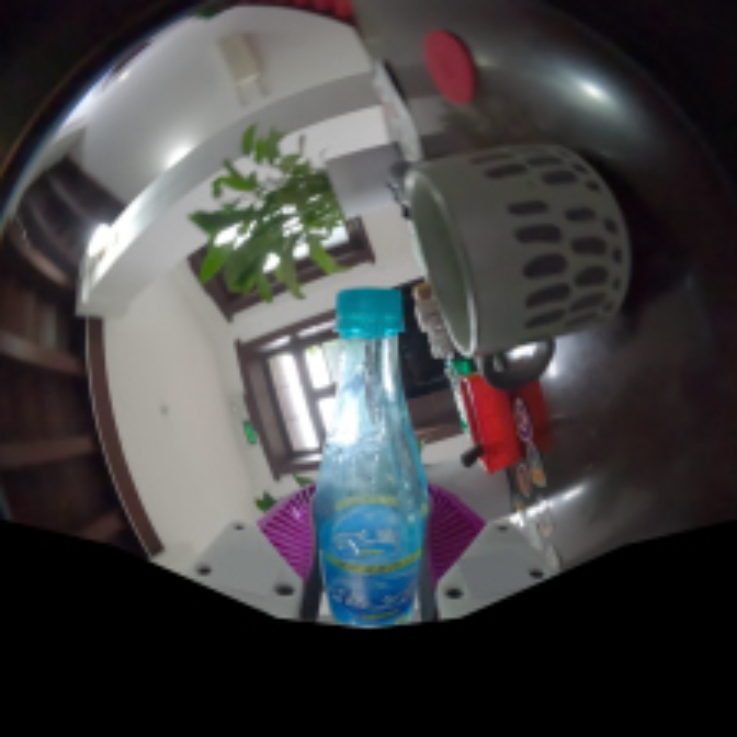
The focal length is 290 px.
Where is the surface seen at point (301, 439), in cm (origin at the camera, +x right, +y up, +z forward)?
(-100.0, -104.3, 398.2)

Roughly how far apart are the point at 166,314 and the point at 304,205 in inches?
119.93

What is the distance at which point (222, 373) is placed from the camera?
3.622 m

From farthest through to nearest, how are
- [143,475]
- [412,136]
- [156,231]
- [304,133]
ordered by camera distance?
1. [143,475]
2. [156,231]
3. [304,133]
4. [412,136]

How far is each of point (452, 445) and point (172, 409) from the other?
3.282 m

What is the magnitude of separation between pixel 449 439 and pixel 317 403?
6.034 ft

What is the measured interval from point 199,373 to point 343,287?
2.123m

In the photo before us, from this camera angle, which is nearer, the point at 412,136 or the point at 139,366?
the point at 412,136

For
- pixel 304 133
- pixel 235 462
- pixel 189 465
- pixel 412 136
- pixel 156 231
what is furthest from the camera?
pixel 235 462

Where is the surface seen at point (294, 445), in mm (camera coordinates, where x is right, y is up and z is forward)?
(-1108, -1152, 3995)

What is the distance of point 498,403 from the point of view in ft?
1.199

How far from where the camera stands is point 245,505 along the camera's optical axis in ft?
10.832

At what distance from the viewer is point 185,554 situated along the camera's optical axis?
1.946 meters

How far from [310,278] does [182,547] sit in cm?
352.5

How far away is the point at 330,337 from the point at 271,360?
0.936m

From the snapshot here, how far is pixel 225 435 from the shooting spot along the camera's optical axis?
10.997 ft

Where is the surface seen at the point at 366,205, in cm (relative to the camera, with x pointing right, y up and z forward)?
(-0.7, 33.6, 53.2)

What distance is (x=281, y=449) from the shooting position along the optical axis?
3883 millimetres

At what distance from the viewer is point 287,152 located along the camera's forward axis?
3.170ft

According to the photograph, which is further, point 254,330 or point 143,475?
point 254,330

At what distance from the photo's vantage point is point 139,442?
1.938 m

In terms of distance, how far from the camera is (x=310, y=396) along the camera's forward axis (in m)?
3.932

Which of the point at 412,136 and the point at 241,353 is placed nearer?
the point at 412,136
